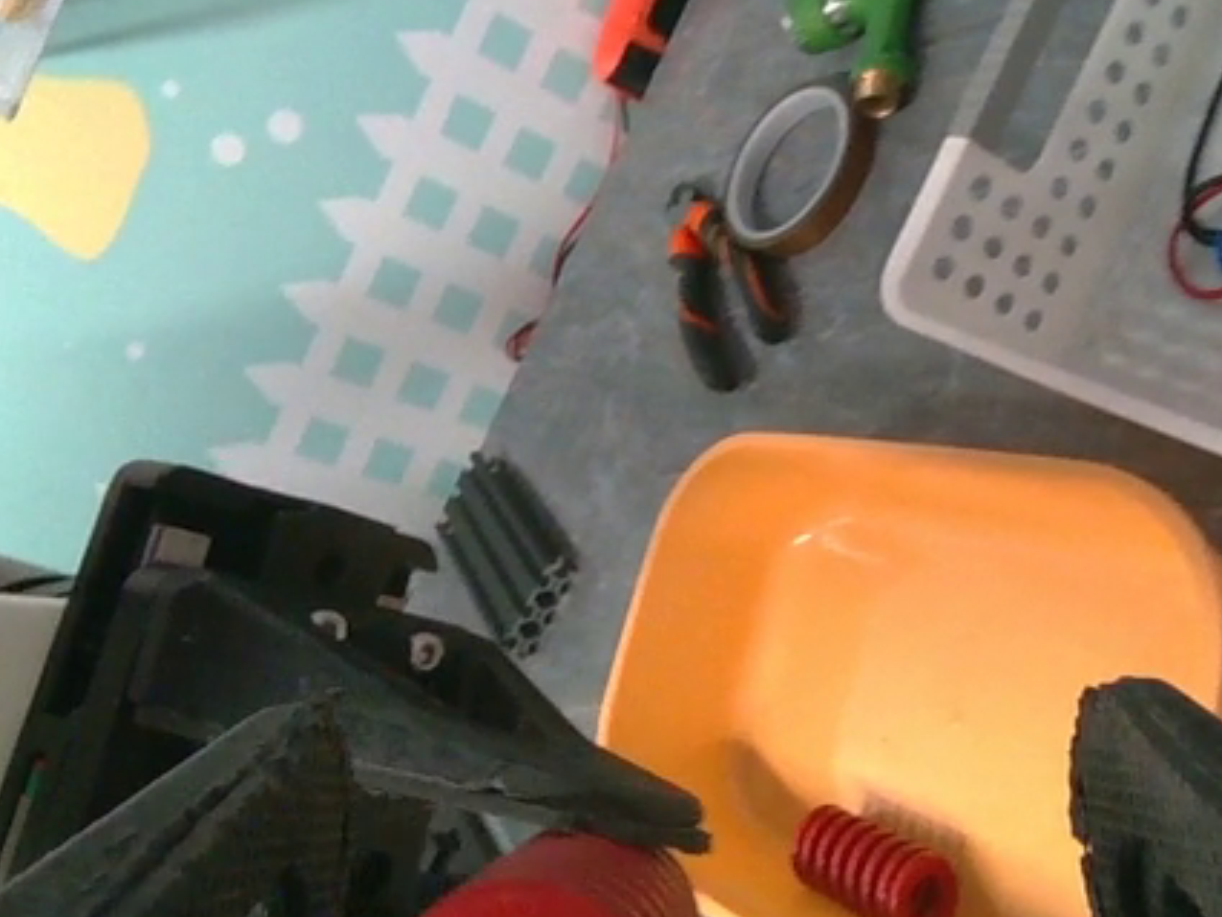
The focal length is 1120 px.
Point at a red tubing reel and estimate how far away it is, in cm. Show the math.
Pixel: (887, 878)
Edge pixels: (798, 836), (953, 914)
Span in pixels = √((953 - 798)² + (914 - 836)²) = 174 px
Physical span ≈ 5.5 cm
Distance = focal length · physical span / span in pixels = 1120 · 5.5 / 174 = 35.4 cm
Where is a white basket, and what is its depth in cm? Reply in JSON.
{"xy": [1027, 265], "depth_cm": 38.5}
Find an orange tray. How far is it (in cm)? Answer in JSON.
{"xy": [872, 628], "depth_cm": 43.2}
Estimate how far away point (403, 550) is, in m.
0.22
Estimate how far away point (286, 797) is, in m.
0.08
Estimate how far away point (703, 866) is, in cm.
40.0
